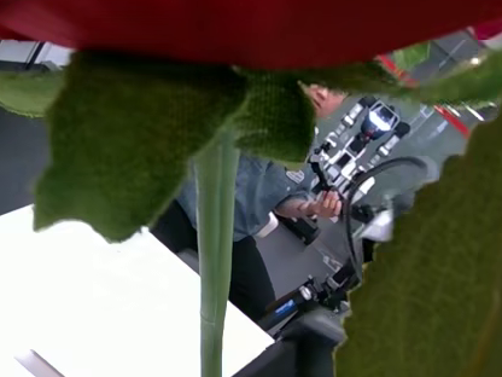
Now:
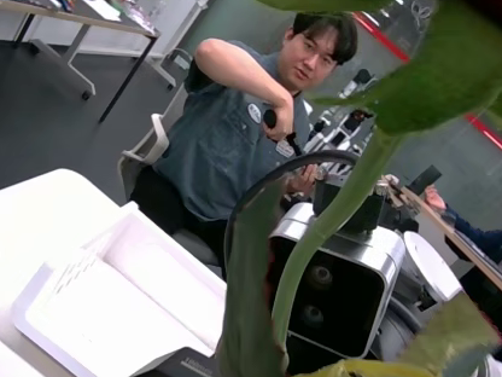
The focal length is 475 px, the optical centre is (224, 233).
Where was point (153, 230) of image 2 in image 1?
[163, 251]
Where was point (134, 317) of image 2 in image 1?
[143, 337]
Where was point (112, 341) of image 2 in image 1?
[121, 360]
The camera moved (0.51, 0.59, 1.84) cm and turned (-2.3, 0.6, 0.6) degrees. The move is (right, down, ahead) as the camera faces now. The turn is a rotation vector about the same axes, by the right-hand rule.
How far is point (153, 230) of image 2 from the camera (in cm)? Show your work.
Match in image 1: (163, 251)
Lens distortion: small
Corrected for the turn = (163, 251) rotated by (2.3, -0.6, -0.6) degrees = (158, 233)
Parallax in x = 158 − 153 = 5 px, too small to triangulate
Estimated depth ≈ 79.4 cm
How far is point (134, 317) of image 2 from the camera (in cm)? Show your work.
Match in image 1: (143, 337)
Lens distortion: small
Corrected for the turn = (143, 337) rotated by (2.3, -0.6, -0.6) degrees = (140, 318)
Parallax in x = 140 − 134 = 6 px, too small to triangulate
Estimated depth ≈ 76.2 cm
